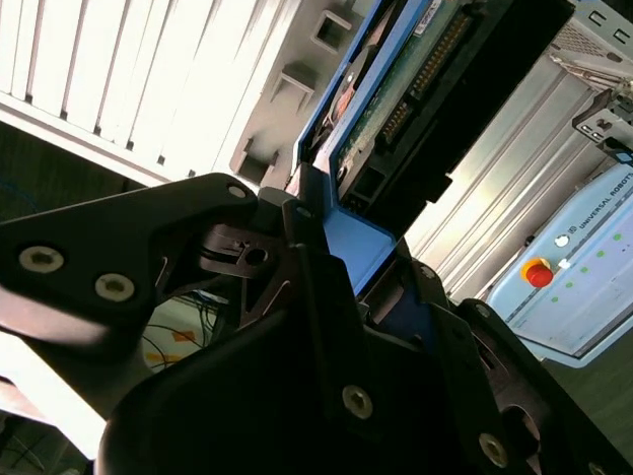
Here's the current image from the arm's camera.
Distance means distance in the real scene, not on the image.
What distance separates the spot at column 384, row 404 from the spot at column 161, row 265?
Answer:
2.2 inches
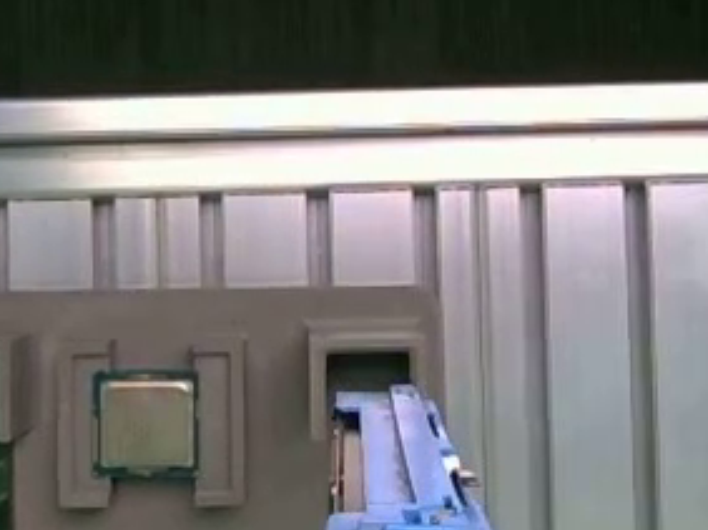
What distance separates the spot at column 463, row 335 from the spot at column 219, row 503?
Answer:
4.2 inches
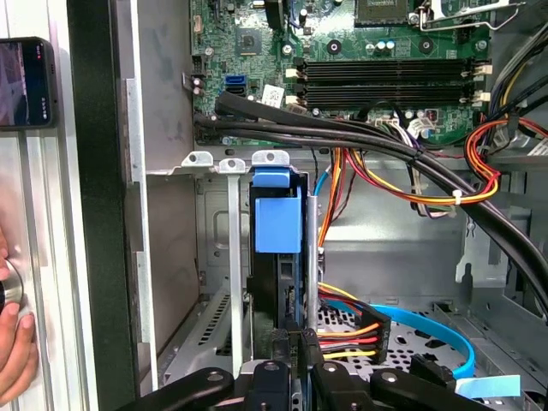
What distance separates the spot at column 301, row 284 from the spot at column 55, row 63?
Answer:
12.2 inches
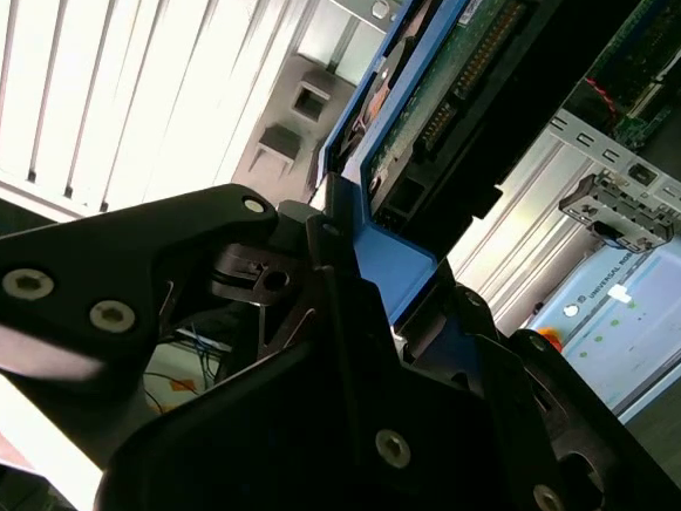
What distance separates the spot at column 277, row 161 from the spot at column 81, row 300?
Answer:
16.5 inches
